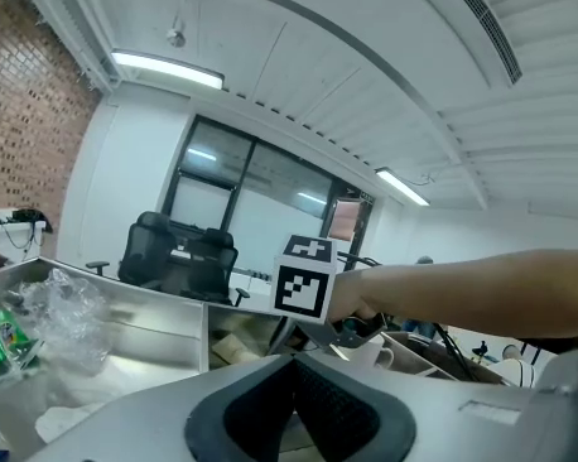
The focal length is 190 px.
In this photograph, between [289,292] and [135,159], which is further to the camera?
[135,159]

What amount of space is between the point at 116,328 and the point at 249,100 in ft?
9.335

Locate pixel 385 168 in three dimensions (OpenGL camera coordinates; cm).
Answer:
(119.1, 79.2, -219.9)

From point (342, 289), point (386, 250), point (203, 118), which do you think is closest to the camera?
point (342, 289)

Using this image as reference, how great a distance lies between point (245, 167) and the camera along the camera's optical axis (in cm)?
279.8

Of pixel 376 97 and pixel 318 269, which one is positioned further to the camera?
pixel 376 97

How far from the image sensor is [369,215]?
12.059ft

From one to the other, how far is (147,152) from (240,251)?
6.244 feet

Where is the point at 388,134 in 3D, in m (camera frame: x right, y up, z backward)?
(1.215, 1.213, -2.113)

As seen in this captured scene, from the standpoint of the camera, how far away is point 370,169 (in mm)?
3090

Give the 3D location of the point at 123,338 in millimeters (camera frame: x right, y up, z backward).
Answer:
(-263, -164, -212)

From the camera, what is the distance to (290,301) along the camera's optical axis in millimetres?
193

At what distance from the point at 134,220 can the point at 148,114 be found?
139.9 cm

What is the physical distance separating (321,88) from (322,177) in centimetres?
163.1

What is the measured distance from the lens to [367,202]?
3.645 m

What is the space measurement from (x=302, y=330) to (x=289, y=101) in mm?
2608

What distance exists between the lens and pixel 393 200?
3522mm

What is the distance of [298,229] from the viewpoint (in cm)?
320.5

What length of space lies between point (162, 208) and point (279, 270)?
9.287ft

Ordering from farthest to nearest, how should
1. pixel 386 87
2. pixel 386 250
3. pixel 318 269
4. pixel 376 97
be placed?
1. pixel 386 250
2. pixel 376 97
3. pixel 386 87
4. pixel 318 269

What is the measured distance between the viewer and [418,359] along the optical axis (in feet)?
0.991

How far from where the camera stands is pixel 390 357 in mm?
301

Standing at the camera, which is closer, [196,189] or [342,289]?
[342,289]
